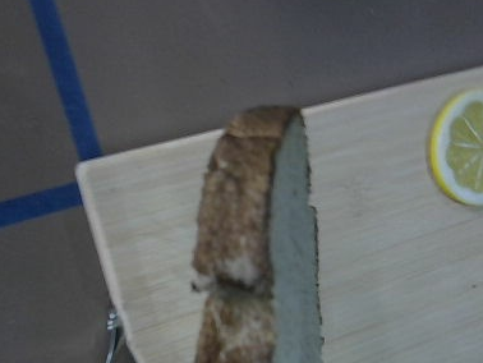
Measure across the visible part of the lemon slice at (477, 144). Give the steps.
Physical span ≈ 5.8 cm
Endpoints: (477, 90), (477, 205)
Span in the image = 205 − 90 = 115 px
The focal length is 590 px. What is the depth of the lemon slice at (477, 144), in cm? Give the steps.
Distance = focal length × physical span ÷ span in the image = 590 × 5.8 ÷ 115 = 29.8 cm
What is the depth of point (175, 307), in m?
0.26
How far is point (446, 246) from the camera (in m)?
0.31
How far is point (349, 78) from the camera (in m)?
0.28
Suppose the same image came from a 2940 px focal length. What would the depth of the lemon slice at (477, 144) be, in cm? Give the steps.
Distance = focal length × physical span ÷ span in the image = 2940 × 5.8 ÷ 115 = 148.3 cm
